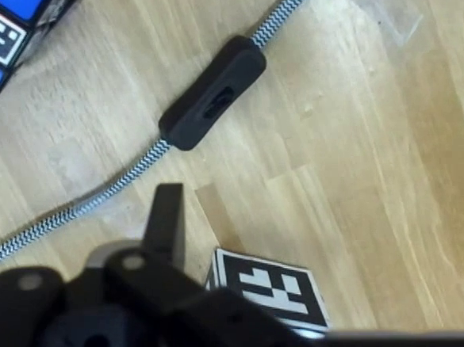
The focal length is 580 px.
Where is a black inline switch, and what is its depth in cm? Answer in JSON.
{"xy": [234, 70], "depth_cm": 25.6}
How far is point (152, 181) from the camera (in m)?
0.290
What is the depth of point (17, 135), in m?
0.278
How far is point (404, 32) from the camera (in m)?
0.276
